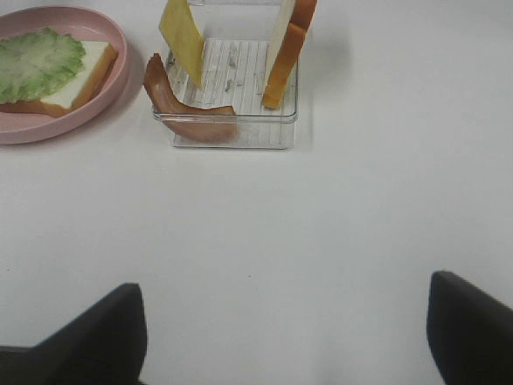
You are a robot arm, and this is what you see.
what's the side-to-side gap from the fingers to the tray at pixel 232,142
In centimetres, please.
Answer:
3.9 centimetres to the left
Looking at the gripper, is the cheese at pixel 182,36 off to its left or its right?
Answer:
left
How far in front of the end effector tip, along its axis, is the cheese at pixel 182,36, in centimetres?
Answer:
39.1 centimetres
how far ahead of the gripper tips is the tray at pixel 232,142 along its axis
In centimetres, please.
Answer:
31.6 centimetres
